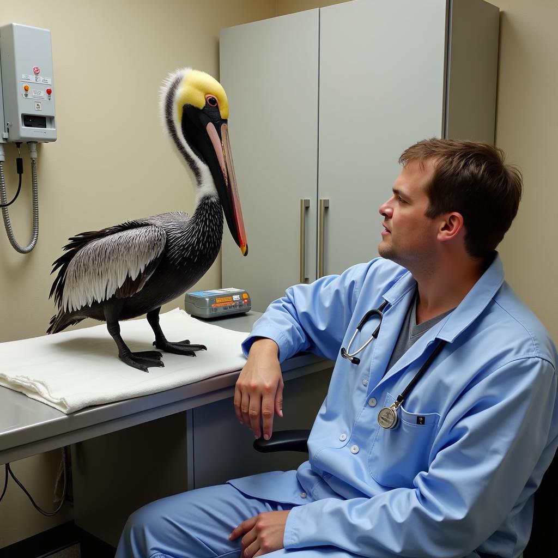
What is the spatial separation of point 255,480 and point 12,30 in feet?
5.27

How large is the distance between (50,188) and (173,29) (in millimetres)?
917

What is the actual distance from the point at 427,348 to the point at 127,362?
704mm

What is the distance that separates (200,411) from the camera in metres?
1.52

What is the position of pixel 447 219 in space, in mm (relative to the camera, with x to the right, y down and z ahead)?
(350, -124, 1256)

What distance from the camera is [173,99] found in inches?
56.4

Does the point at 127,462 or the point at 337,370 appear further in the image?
the point at 127,462

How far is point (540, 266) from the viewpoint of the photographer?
236cm

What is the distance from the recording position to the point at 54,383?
4.23 feet

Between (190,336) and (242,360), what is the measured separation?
0.27 m

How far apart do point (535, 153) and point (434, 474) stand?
1.68 meters

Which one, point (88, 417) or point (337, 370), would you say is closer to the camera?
point (88, 417)

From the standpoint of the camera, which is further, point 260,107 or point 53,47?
point 260,107

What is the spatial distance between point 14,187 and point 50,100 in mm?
335

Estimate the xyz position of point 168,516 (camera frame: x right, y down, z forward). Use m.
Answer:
(-0.25, 0.53, 1.35)

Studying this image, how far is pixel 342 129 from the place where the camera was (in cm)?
238

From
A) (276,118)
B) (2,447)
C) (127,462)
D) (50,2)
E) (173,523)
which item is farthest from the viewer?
(276,118)

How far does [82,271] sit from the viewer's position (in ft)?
4.73

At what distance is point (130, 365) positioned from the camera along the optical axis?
143 cm

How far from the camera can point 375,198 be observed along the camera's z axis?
7.60 feet

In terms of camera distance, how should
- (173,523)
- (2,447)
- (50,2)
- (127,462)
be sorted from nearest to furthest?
(2,447) → (173,523) → (127,462) → (50,2)

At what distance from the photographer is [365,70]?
7.49ft

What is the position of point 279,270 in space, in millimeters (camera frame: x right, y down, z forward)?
(1, -40, 2656)
